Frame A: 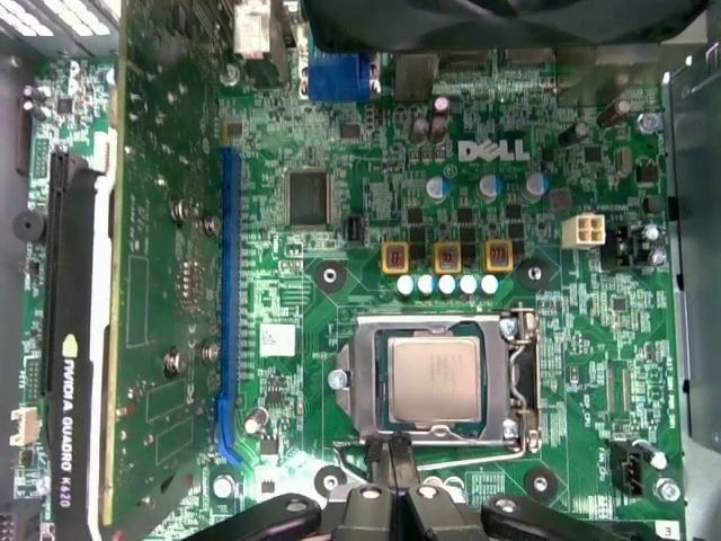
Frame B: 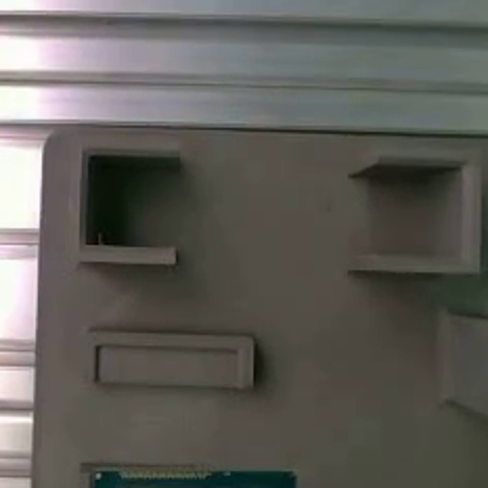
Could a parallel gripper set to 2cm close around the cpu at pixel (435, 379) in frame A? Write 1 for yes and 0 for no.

0

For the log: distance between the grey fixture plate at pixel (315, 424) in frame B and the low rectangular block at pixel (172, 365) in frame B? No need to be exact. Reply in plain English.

It comes to 6cm.

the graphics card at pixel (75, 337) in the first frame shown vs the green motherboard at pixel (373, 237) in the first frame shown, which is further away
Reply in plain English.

I'd go with the green motherboard.

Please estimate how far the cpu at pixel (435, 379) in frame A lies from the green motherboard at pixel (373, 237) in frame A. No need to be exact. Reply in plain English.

~6cm

